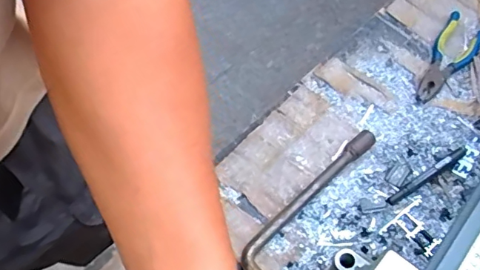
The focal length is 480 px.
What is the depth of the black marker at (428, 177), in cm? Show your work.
Edges: (386, 202), (466, 149)
True size across the view ≈ 12.3 cm
Apparent size = sqrt((466 - 386)^2 + (202 - 149)^2) = 96 px
Distance = focal length * true size / apparent size = 480 * 12.3 / 96 = 61.5 cm
